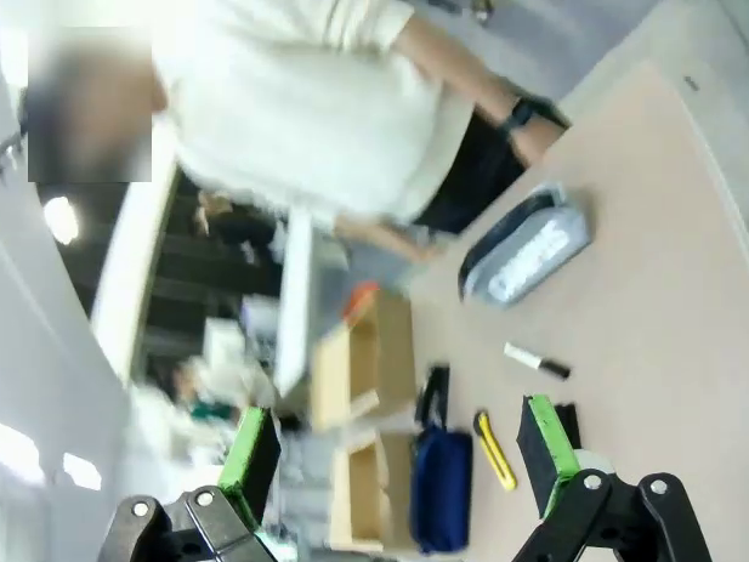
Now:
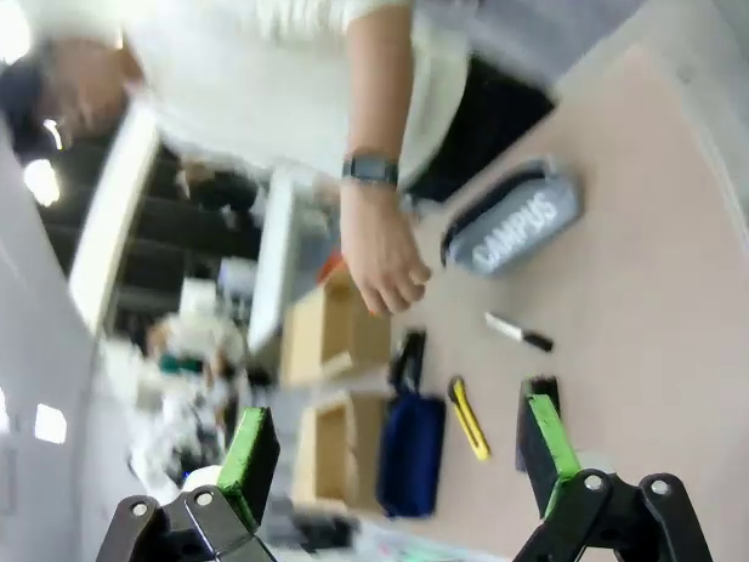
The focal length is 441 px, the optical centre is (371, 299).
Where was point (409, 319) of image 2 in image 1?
[432, 354]
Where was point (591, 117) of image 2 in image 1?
[597, 140]
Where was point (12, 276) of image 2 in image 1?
[37, 322]
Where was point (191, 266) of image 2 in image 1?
[213, 305]
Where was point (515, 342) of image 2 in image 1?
[533, 371]
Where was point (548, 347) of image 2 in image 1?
[565, 374]
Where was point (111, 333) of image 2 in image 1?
[139, 379]
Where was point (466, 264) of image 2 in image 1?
[484, 294]
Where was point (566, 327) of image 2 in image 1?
[585, 353]
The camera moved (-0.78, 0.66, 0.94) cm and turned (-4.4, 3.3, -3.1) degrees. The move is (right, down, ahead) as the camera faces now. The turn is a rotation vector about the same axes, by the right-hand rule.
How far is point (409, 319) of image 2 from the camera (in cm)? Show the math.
Same point in image 1: (432, 354)
Lens distortion: small
With the camera's turn undone = (432, 354) rotated by (4.4, -3.3, 3.1) degrees = (404, 322)
Disparity in x = 404 - 409 = -5 px, too small to triangulate
Depth ≈ 85.4 cm
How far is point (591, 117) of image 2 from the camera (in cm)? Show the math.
Same point in image 1: (597, 140)
Lens distortion: too large to triangulate
Depth ≈ 49.0 cm
